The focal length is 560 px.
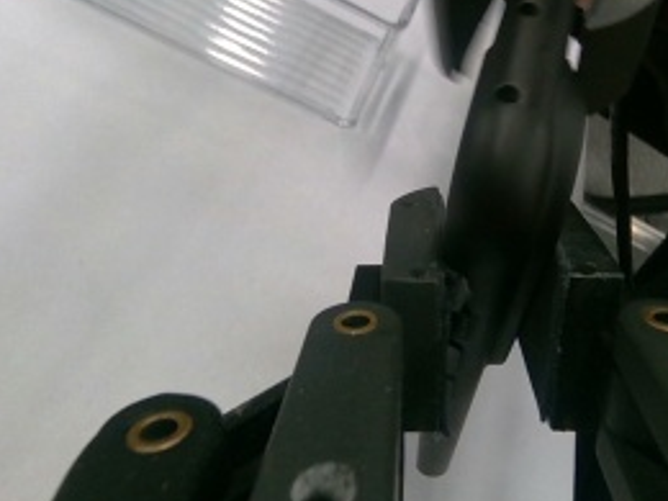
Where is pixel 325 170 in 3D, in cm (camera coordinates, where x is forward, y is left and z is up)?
(29.9, 0.4, 4.3)

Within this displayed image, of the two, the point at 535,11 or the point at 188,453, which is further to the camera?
the point at 535,11

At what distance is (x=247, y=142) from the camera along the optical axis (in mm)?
294

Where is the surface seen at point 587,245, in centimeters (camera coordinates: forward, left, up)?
(8.4, -4.0, 0.1)

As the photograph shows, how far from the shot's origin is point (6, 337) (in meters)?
0.216

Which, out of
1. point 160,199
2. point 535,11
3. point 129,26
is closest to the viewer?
point 535,11

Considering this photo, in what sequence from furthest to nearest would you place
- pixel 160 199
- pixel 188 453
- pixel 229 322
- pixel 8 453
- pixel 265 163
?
pixel 265 163, pixel 160 199, pixel 229 322, pixel 8 453, pixel 188 453

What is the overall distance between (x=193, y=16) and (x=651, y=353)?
0.326 m

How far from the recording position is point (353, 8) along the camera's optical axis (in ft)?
1.251

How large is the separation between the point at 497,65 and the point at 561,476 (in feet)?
0.742

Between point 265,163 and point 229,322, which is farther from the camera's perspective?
point 265,163

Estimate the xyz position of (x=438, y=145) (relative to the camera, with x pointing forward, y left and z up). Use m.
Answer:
(0.337, -0.065, 0.065)

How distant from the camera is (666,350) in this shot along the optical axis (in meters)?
0.063

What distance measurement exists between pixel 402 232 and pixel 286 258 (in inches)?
6.85

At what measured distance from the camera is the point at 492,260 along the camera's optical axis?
8.5 centimetres

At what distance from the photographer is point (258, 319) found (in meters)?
0.245

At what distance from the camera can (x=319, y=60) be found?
34.2cm

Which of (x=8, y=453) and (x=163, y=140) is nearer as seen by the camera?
(x=8, y=453)

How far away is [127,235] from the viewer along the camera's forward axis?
0.816ft

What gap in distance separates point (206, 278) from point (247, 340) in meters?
0.033

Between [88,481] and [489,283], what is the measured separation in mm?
59

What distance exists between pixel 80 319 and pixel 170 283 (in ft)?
0.113

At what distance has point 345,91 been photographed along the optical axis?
13.16 inches
